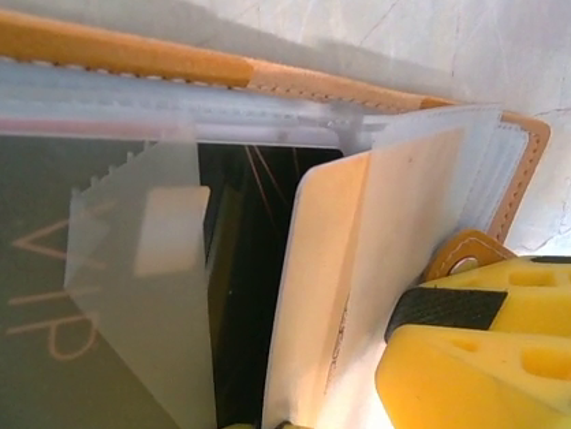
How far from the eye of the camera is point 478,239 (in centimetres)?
12.8

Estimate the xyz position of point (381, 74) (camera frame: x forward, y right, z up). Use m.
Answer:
(0.091, 0.016, 0.023)

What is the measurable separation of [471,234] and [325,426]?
0.056 meters

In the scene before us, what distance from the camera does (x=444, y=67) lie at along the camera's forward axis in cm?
10.2

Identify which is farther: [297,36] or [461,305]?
[461,305]

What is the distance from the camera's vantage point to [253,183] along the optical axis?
7.5 centimetres

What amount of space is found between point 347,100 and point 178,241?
3.6cm

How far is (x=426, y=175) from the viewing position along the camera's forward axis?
103mm

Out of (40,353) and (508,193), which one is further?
(508,193)

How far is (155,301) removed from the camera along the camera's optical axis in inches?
2.70

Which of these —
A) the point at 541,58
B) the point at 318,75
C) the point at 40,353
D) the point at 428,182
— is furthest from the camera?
the point at 541,58

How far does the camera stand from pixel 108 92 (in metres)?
0.057

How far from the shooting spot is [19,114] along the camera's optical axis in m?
0.051

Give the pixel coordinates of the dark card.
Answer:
(0,334)

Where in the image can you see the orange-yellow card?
(309,294)

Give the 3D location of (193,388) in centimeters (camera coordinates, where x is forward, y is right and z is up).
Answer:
(7.9, -1.4, -2.6)

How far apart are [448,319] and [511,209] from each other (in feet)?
0.154

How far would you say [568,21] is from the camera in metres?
0.127

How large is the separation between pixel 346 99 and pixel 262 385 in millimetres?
50
